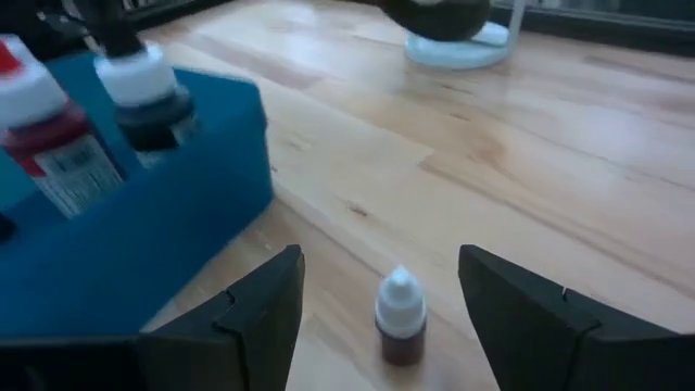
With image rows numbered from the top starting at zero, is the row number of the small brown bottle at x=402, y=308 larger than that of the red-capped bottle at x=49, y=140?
yes

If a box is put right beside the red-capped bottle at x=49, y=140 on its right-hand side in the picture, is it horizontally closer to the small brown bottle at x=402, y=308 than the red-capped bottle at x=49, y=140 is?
yes

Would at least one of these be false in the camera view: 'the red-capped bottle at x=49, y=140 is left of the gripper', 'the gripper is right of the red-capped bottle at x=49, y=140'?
no

